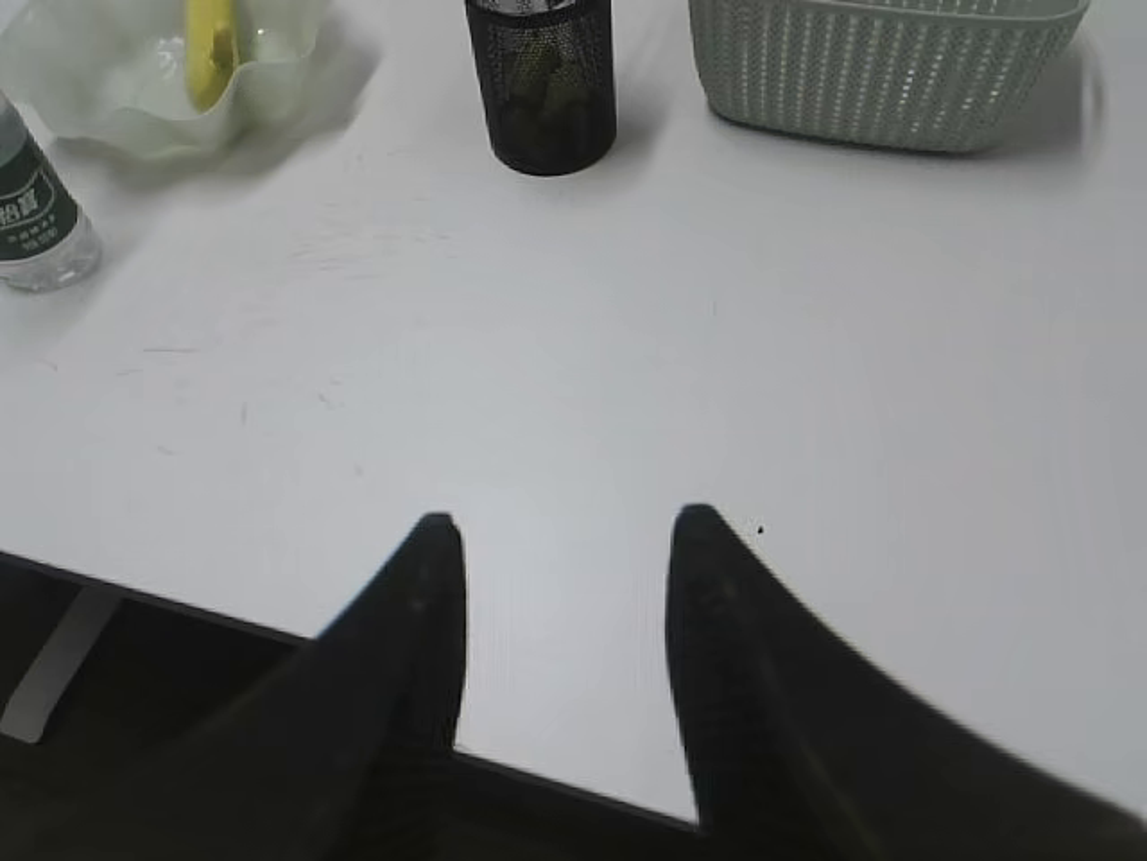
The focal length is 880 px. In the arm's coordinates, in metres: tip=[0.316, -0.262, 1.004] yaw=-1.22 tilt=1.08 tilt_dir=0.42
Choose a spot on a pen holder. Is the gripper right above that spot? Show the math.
Pen holder: pixel (538, 81)
Where the gripper would land: below the picture
Offset right in the picture ≈ -0.029 m
Offset up in the picture ≈ 0.357 m
Picture right, in the arm's axes = (cos(yaw), sin(yaw)) = (cos(-1.22), sin(-1.22)) = (0.344, -0.939)
Picture up, in the arm's axes = (-sin(yaw), cos(yaw)) = (0.939, 0.344)
Move = offset right * picture right + offset up * picture up = -0.029 * (0.344, -0.939) + 0.357 * (0.939, 0.344) = (0.325, 0.150) m
Target = tip + move = (0.316, -0.262) + (0.325, 0.150) = (0.641, -0.112) m
Length of the move = sqrt(0.325^2 + 0.150^2) = 0.358 m
Lined up (within 0.02 m)? 0.358 >= 0.02, so no
